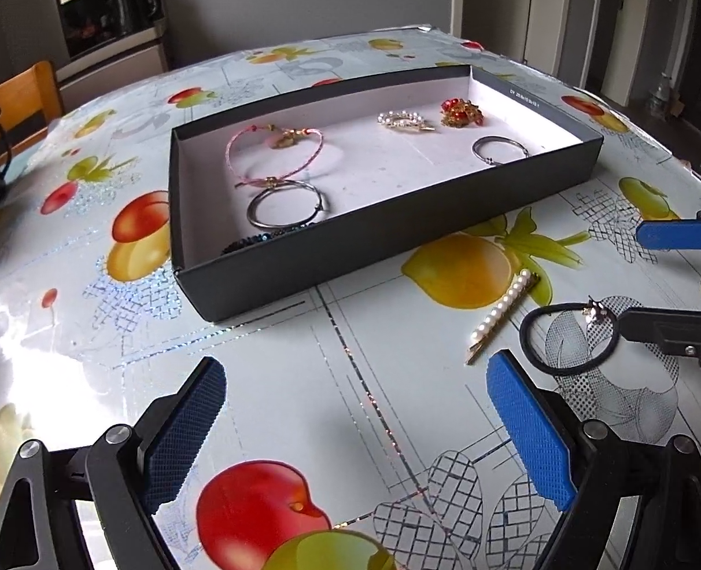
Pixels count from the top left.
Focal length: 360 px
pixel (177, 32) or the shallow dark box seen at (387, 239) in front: The shallow dark box seen at (387, 239)
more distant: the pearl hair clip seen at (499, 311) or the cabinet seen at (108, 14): The cabinet
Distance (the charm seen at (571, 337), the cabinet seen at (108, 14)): 1490 mm
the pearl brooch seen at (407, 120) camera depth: 289 mm
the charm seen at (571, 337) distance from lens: 152 mm
